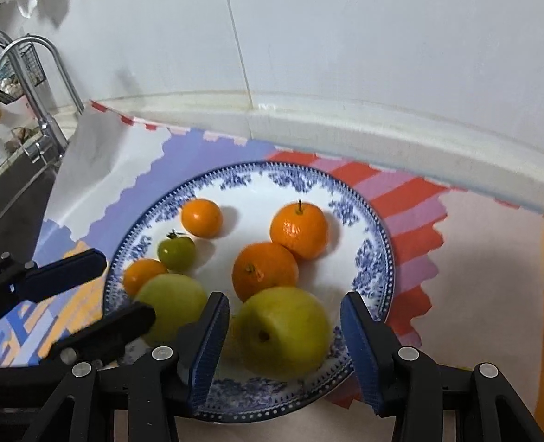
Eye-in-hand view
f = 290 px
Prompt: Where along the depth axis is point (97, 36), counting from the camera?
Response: The depth is 31.8 centimeters.

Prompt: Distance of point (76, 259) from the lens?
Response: It's about 13.2 centimeters away.

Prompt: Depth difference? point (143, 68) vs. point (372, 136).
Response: About 9.8 centimeters further away.

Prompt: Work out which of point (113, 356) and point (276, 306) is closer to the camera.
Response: Point (113, 356) is the nearer one.

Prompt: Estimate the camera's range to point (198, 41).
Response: About 25.9 centimeters.

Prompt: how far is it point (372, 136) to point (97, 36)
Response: It comes to 43.5 centimeters.

